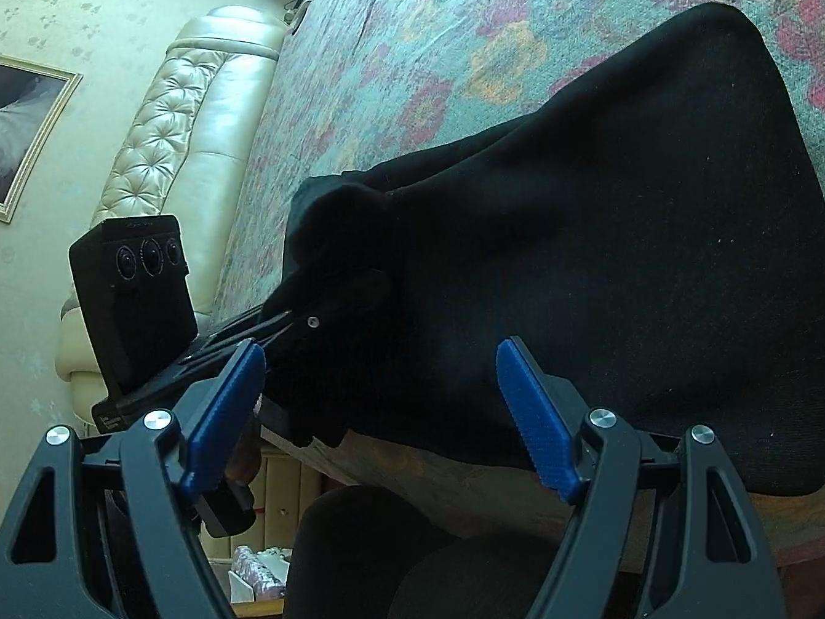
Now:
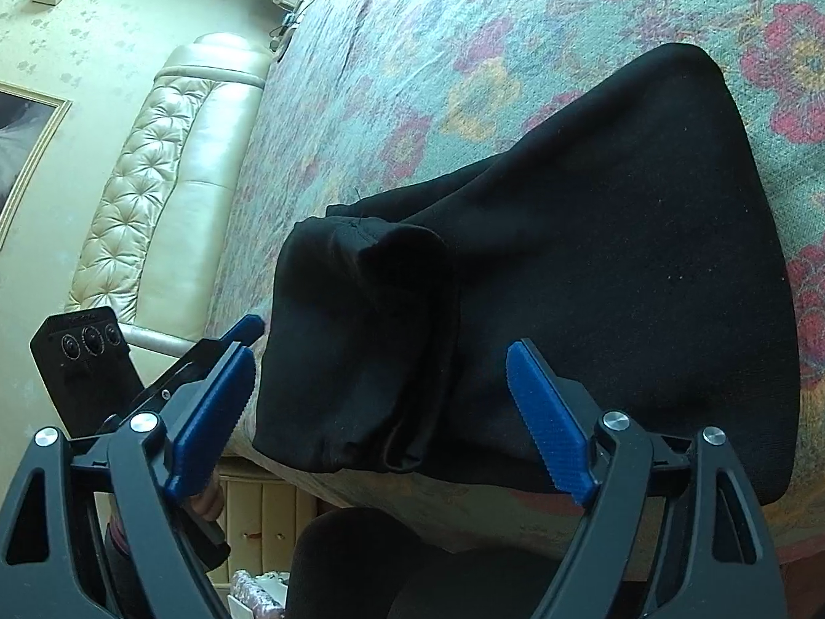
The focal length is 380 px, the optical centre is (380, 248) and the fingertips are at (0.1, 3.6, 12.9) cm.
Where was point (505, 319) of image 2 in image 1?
[520, 290]
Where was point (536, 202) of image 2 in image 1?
[569, 163]
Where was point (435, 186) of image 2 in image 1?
[456, 149]
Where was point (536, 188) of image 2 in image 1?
[569, 148]
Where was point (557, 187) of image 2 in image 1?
[592, 148]
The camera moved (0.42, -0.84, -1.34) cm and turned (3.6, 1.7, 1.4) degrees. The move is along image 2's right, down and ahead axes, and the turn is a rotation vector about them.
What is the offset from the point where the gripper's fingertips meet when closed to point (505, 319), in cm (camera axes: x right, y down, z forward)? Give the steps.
Match in image 1: (520, 290)
Lens distortion: too large to triangulate
Depth by eye ≈ 16.7 cm
Right of the camera ≈ 5.8 cm
Down from the camera ≈ 3.3 cm
From the fingertips = (right, down, depth) - fingertips = (5.8, 3.3, 16.7) - (0.1, 3.6, 12.9) = (5.7, -0.3, 3.8) cm
Between the fingers? no
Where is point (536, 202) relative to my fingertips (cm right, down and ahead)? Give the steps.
Match in image 1: (569, 163)
Lens distortion: too large to triangulate
Depth by eye ≈ 15.8 cm
Right of the camera ≈ 6.9 cm
Down from the camera ≈ -2.0 cm
From the fingertips = (right, down, depth) - fingertips = (6.9, -2.0, 15.8) - (0.1, 3.6, 12.9) = (6.8, -5.6, 2.9) cm
Between the fingers? no
